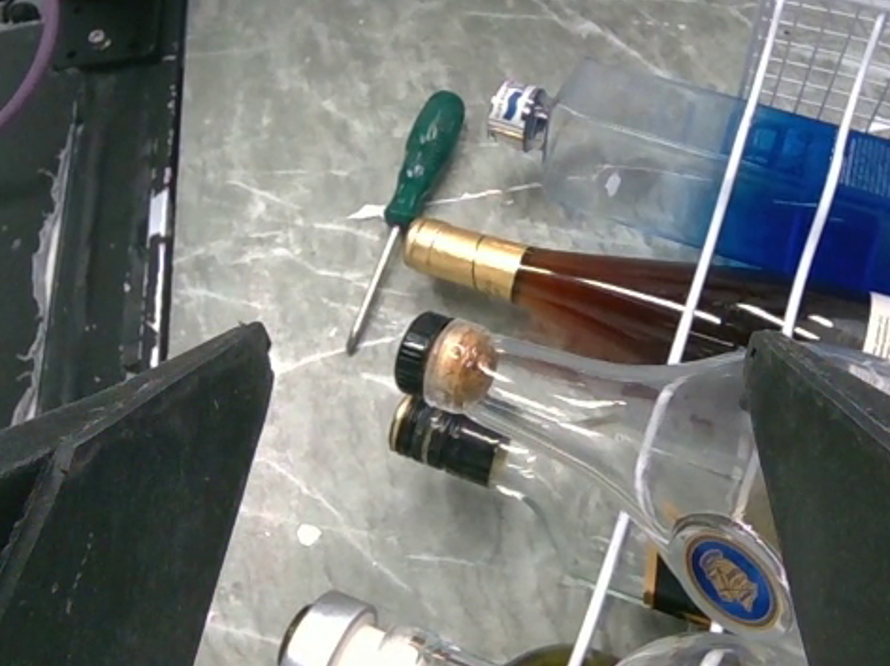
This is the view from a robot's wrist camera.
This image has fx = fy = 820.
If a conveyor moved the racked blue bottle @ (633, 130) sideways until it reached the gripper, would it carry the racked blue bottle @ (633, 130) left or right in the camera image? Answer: left
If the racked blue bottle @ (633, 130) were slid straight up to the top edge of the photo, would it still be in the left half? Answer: no
